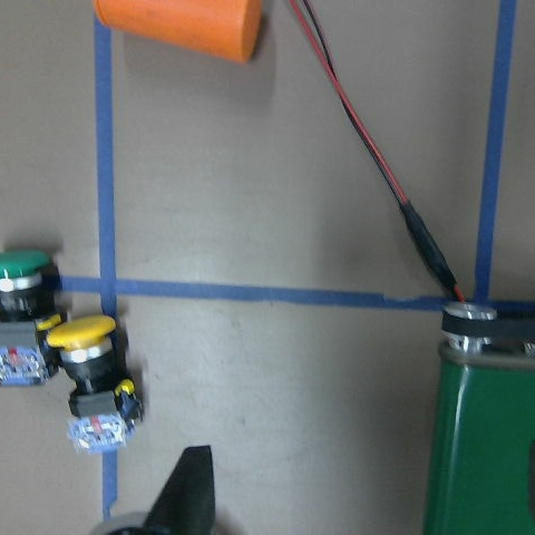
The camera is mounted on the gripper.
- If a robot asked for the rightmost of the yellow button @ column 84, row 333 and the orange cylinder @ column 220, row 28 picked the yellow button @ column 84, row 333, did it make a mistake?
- yes
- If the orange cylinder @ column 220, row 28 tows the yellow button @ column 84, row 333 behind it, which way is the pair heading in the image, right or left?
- right
